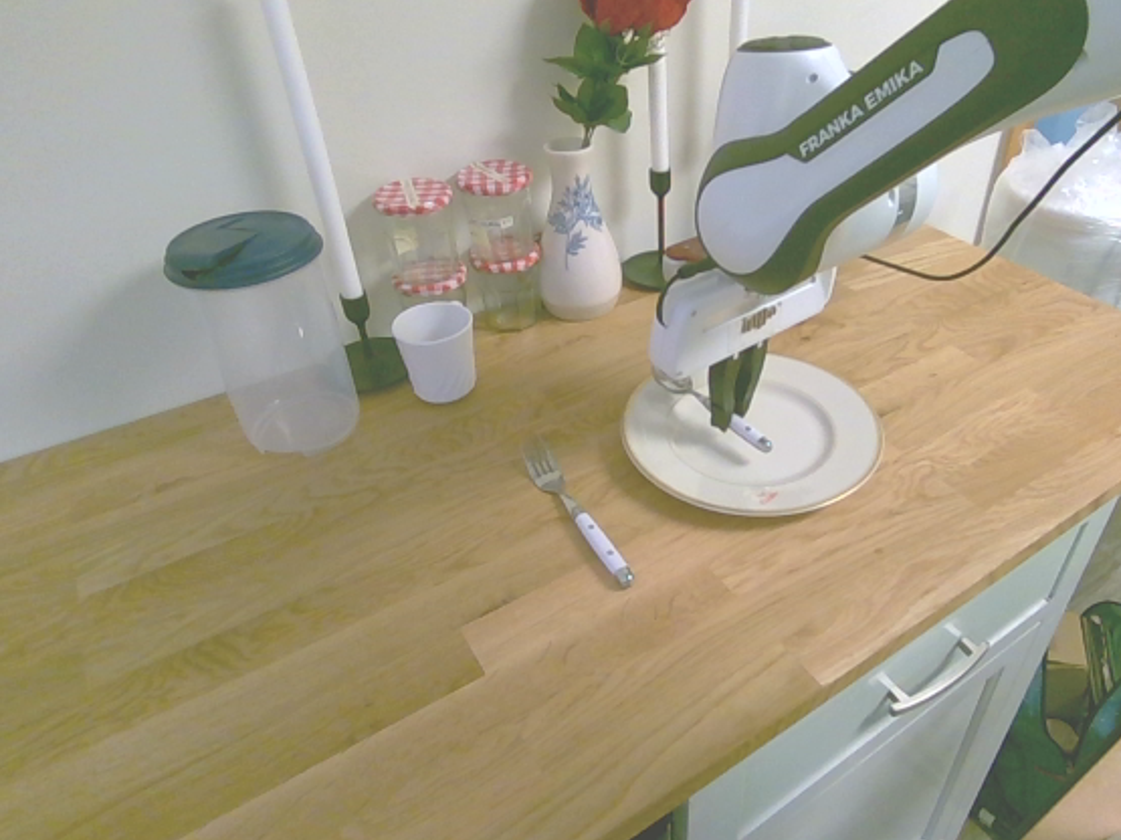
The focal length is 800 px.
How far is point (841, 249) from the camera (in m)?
0.509
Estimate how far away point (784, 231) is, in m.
0.474
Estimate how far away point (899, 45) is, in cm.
39.8
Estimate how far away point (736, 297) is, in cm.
66.0
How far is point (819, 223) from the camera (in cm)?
46.1
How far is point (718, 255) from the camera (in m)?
0.515
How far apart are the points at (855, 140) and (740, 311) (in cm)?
26.1
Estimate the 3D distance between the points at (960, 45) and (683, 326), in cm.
30.4
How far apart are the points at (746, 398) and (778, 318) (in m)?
0.090
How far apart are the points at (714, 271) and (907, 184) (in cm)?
17.4
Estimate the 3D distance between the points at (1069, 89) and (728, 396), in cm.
41.5
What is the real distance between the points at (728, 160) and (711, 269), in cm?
15.4
